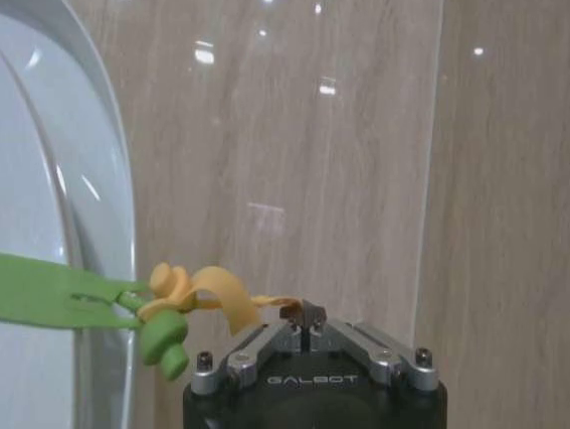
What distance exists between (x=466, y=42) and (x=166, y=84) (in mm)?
414

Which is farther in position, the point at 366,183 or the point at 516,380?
the point at 366,183

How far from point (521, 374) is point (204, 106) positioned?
0.421 m

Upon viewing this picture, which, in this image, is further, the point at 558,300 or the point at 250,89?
the point at 250,89

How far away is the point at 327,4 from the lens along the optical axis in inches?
18.37

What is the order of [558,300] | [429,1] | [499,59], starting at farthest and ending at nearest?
[429,1] → [499,59] → [558,300]

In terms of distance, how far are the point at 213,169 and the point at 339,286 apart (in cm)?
20.2

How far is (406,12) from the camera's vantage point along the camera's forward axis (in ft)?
1.553

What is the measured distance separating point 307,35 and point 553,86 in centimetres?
29.1

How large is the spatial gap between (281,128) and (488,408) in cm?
34.0

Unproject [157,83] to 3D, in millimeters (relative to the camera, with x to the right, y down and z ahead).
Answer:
(-171, -132, 439)

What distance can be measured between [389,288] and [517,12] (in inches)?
11.11

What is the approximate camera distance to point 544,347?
0.903ft

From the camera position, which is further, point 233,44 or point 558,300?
point 233,44

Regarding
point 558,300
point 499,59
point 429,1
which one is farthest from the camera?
point 429,1

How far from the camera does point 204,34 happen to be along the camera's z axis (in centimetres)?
45.0

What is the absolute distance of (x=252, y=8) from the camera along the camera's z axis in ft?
1.504

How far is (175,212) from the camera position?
0.426m

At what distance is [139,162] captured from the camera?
43.1cm

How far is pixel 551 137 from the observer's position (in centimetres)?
29.6

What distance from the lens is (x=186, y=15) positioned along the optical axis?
45.0cm

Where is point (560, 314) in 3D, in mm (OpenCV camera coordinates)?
(231, 63, 265)

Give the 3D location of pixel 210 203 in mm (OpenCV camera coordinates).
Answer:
(-97, -10, 428)
